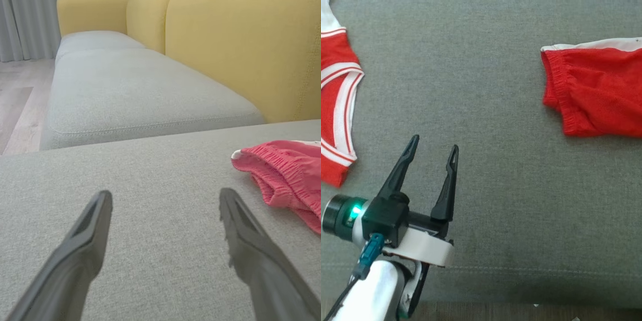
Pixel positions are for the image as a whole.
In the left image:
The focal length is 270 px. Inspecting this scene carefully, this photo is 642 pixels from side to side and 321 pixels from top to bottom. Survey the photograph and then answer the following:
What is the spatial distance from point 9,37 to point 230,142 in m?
3.644

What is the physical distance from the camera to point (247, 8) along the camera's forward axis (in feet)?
2.658

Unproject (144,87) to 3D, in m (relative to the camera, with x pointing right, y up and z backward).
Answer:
(-0.043, 0.198, -0.755)

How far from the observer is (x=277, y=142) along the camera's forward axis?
29.6 centimetres

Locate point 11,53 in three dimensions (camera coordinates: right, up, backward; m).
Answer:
(-1.778, 1.281, -3.292)

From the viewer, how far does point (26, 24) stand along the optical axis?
10.545ft

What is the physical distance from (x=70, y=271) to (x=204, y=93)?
71.6 centimetres

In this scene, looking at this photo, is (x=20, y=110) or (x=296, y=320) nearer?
(x=296, y=320)

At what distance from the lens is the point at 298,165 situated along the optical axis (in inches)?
9.96

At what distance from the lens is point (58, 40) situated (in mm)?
3366

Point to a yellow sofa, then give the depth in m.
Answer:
(287, 33), 0.663 m

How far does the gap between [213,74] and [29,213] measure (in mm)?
910

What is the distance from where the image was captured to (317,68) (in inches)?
24.68

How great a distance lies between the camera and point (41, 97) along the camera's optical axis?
1.991 meters

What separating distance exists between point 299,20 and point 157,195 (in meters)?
0.580

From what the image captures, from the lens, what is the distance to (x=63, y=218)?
0.272m

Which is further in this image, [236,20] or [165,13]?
[165,13]
